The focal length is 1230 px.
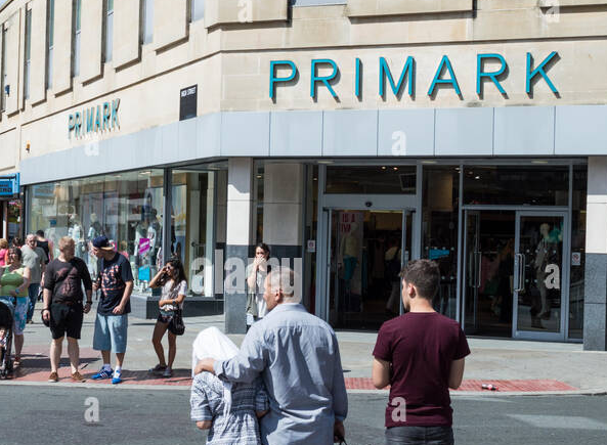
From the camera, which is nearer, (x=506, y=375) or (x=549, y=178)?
(x=506, y=375)

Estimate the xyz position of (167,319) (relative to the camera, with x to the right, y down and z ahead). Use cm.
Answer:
(-174, 124, 1557)

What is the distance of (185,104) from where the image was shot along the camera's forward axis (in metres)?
24.6

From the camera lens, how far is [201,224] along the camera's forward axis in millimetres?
25906

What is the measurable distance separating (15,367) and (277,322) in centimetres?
1002

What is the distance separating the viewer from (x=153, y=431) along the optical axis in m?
11.4

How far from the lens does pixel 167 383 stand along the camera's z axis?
15.5 m

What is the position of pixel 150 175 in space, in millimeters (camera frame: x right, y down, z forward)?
(-3410, -1047, 27462)

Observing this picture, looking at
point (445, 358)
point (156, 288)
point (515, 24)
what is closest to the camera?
point (445, 358)

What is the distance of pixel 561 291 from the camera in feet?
72.7

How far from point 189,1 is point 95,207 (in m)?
8.21

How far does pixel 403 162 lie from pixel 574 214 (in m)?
3.21

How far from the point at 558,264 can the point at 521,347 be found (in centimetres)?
184

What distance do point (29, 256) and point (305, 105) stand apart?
5.91 m

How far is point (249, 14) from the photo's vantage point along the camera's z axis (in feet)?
75.1

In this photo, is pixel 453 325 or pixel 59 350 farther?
pixel 59 350

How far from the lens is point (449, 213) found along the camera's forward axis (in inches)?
895

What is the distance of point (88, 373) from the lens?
15.9 m

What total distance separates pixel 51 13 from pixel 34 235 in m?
12.6

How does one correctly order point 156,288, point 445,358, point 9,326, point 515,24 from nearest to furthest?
point 445,358 → point 9,326 → point 515,24 → point 156,288

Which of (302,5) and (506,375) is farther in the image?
(302,5)

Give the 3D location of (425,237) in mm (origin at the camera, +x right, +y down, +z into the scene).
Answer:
(2249, 294, 22888)

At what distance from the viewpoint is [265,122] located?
2252 cm
